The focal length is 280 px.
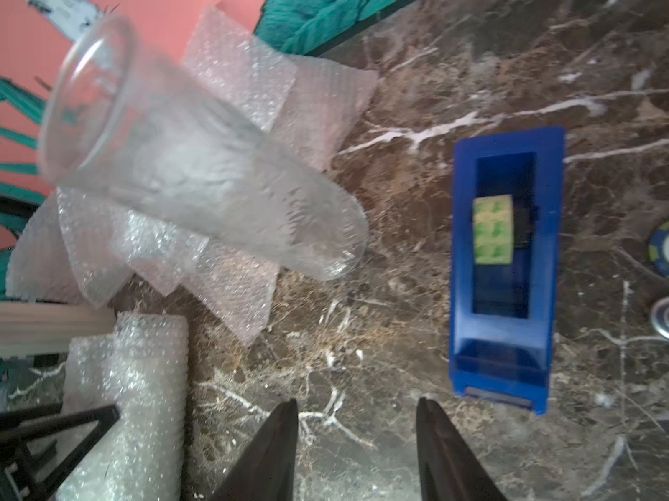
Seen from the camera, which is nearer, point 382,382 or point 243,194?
point 243,194

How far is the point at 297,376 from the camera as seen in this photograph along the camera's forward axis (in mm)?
270

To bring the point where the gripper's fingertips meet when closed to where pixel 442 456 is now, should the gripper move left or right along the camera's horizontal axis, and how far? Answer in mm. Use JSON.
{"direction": "right", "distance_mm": 20}

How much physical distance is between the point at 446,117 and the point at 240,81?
0.743 feet

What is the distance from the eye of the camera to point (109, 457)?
0.268 metres

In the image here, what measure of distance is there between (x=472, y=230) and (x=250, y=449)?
0.491ft

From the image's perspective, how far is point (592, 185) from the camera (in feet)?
0.618

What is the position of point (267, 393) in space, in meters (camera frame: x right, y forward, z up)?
(-0.066, 0.282, -0.134)

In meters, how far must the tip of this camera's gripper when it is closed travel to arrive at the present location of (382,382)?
0.148

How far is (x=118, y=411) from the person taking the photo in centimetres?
27.9

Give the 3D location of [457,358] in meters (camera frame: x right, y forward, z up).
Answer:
(0.075, 0.164, -0.061)

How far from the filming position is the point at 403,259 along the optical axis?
244 mm

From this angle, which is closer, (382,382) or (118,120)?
(118,120)

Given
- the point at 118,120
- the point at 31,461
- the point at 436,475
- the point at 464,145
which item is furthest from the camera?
the point at 31,461

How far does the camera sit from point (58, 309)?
386 mm

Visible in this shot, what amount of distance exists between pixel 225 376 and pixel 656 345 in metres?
0.359

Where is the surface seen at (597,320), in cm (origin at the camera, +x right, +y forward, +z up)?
(17.3, 17.2, -4.3)

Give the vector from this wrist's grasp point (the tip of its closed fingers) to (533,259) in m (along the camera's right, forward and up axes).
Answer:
(0.102, 0.052, 0.048)

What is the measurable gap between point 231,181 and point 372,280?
0.488ft

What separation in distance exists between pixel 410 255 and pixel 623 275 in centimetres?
14.1

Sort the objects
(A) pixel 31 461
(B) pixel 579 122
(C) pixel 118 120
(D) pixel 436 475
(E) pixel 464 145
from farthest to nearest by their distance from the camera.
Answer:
(A) pixel 31 461, (B) pixel 579 122, (E) pixel 464 145, (C) pixel 118 120, (D) pixel 436 475

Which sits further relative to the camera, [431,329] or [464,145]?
[431,329]

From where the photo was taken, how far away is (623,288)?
169 mm

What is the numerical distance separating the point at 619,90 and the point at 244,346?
15.16 inches

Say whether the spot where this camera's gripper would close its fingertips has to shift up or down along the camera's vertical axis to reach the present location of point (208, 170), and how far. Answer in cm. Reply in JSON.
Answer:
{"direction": "up", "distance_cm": 8.8}

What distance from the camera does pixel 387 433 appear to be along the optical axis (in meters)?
0.219

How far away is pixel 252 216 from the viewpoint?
0.169 meters
